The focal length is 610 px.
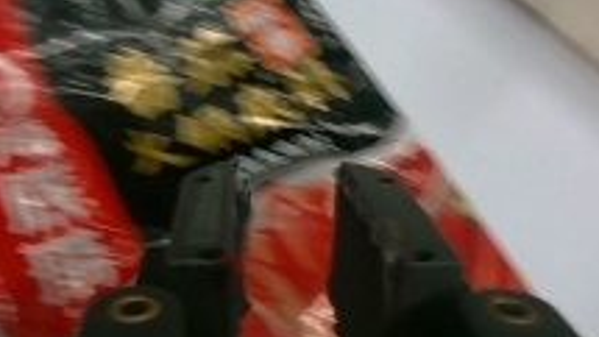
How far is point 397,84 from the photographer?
0.812ft

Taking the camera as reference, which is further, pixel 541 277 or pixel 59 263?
pixel 541 277

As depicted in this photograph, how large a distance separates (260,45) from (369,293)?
0.426 feet

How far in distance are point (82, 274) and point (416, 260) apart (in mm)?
96

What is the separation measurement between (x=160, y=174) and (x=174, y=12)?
0.189 ft

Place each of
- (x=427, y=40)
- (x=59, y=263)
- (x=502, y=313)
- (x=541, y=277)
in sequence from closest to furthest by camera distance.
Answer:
(x=502, y=313), (x=59, y=263), (x=541, y=277), (x=427, y=40)

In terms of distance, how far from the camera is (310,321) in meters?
0.150

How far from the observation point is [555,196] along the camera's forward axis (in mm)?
242

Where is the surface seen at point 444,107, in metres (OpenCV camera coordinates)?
(0.056, -0.024, 0.249)

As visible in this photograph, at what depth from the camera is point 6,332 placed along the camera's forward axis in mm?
133

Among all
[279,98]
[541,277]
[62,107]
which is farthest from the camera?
[541,277]

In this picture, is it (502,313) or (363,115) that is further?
(363,115)

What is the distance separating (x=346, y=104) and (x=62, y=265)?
0.100 m

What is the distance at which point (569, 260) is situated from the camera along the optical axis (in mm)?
227

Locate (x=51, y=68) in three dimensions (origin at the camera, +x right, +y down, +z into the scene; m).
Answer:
(-0.072, -0.029, 0.170)

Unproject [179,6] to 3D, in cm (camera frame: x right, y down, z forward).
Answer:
(-3.9, -5.2, 19.5)

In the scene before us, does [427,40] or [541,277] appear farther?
[427,40]

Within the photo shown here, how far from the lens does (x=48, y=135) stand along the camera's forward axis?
0.524ft

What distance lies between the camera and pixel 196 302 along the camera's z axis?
0.251 ft

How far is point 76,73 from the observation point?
0.566 ft

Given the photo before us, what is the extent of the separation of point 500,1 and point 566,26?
3.2 centimetres

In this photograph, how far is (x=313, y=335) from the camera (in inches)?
5.85

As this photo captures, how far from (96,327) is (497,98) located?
0.226m
